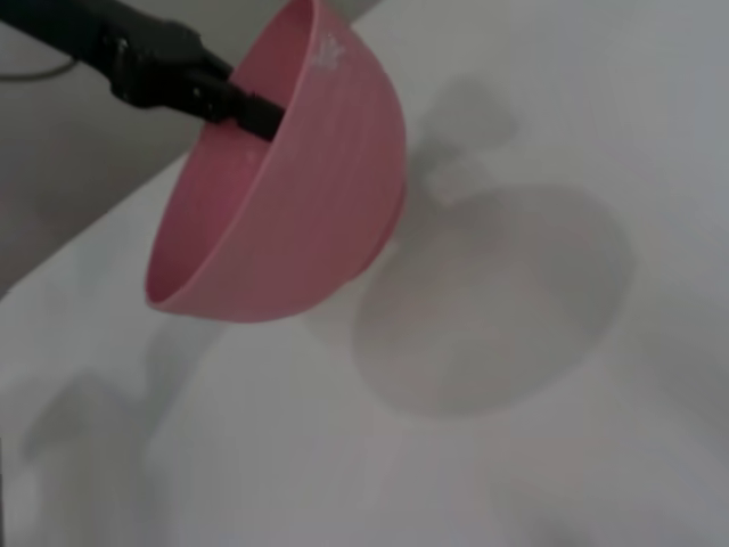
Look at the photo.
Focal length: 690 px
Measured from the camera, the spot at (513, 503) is 11 in away.
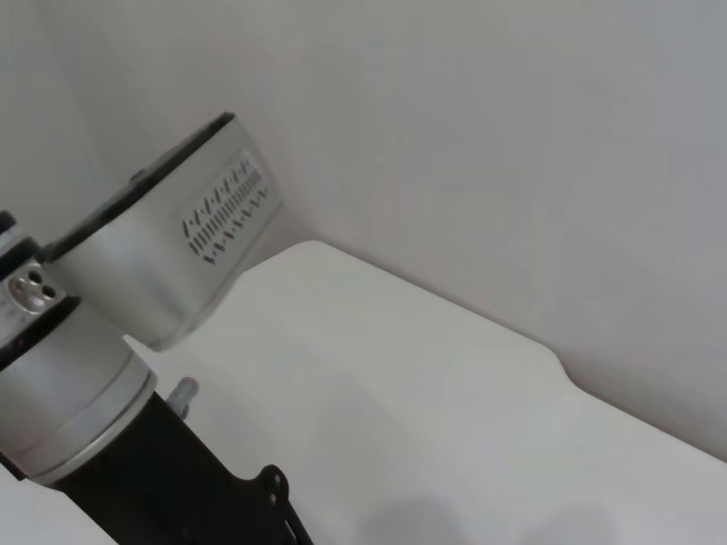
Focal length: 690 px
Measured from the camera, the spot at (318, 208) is 28 in away.
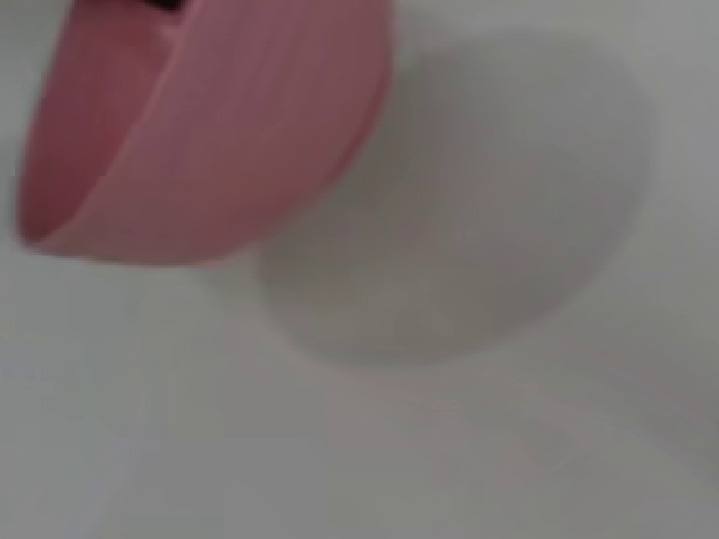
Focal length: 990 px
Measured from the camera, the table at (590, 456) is 11 in away.
